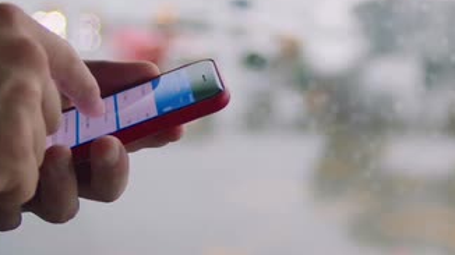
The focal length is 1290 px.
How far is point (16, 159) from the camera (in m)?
0.544
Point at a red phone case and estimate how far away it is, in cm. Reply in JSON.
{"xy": [162, 121], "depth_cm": 70.9}
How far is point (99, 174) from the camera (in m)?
0.667
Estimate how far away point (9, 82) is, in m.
0.554
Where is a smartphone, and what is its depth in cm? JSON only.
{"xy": [147, 107], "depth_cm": 71.6}
